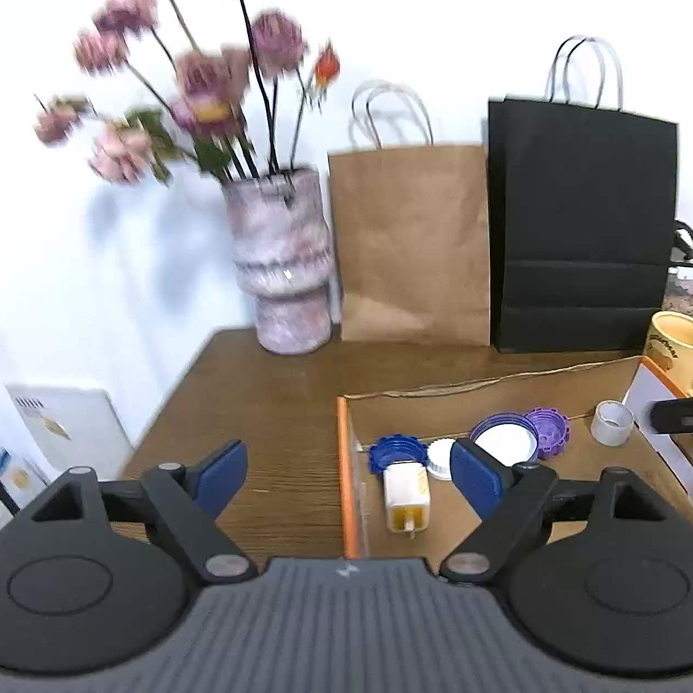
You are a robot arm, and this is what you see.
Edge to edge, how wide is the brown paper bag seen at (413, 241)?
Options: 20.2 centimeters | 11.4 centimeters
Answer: 20.2 centimeters
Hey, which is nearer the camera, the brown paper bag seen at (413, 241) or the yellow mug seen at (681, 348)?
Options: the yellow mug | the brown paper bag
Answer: the yellow mug
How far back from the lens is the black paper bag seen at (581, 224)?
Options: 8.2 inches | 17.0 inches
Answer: 17.0 inches
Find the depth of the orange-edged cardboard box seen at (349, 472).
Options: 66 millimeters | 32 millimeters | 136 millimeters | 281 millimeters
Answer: 281 millimeters
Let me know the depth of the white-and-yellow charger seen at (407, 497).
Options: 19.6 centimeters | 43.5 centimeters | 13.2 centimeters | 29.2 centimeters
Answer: 29.2 centimeters
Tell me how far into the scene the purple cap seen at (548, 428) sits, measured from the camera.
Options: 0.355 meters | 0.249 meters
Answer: 0.355 meters
